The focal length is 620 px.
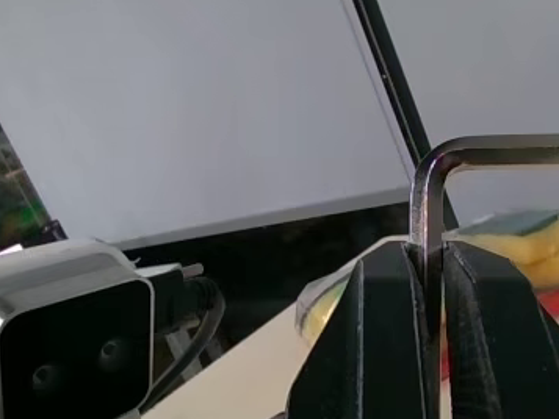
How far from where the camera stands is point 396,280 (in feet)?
0.257

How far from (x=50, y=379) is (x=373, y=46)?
89.5 cm

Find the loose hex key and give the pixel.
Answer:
(473, 155)

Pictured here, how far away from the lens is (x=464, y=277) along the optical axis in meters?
0.081

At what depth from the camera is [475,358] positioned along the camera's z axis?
0.070 m

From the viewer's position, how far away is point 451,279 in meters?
0.087

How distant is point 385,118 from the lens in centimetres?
101.2

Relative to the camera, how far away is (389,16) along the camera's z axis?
3.009 feet

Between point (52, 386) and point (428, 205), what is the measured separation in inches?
3.78

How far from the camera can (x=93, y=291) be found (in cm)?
14.4

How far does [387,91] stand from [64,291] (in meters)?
0.888

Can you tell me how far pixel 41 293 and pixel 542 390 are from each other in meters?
0.109

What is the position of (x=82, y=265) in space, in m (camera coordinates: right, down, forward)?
(-0.045, 0.013, 0.148)

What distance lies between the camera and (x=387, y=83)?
0.970 meters

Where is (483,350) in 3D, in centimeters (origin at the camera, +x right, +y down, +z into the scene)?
(2.3, 1.6, 6.7)
